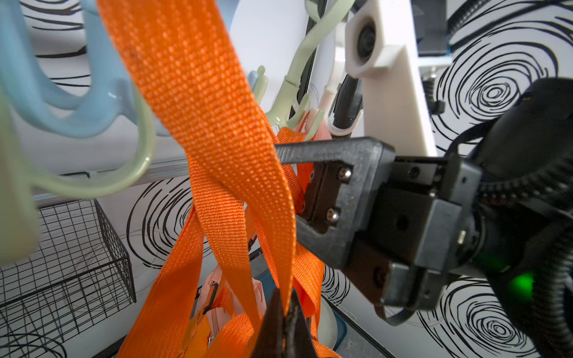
is the camera less than 20 centimeters away from the spot at pixel (175, 199)
True or false?
=> False.
For my depth test, please say which of the spot at pixel (369, 68) and the spot at pixel (416, 264) is the farther object.
=> The spot at pixel (369, 68).
Looking at this photo, what's the depth of the spot at pixel (330, 158)? Answer in cm.
=> 9.9 centimeters.
Could you estimate how far the spot at pixel (356, 334) is from the camera? Answer in cm.
=> 61.7 centimeters.
How far off is the spot at pixel (352, 118) from whoever took this picture? Answer in cm.
=> 23.1 centimeters.
The spot at pixel (356, 334) and the spot at pixel (388, 76): distance? Answer in cm.
=> 72.8 centimeters.
Camera-to-spot at pixel (388, 76) range? Answer in cm.
=> 11.4 centimeters.
how far is it the spot at pixel (352, 118) to the spot at pixel (330, 158)
Answer in cm.
=> 15.4 centimeters.
